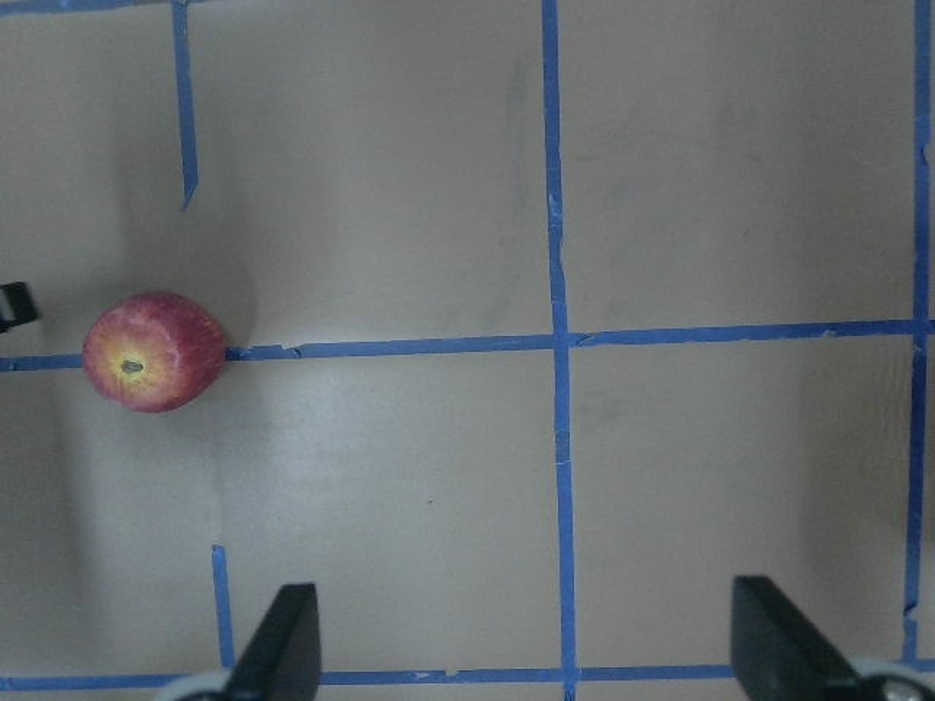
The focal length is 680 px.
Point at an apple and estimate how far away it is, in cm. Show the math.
Position in the image: (154, 349)
Edges: (108, 397), (199, 306)
Size in pixels = sqrt((199 - 108)^2 + (397 - 306)^2) = 129 px
Actual size: about 7.8 cm
Depth = focal length * actual size / size in pixels = 680 * 7.8 / 129 = 41.1 cm
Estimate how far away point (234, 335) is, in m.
0.465
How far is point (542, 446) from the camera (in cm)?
46.4
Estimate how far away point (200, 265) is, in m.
0.461
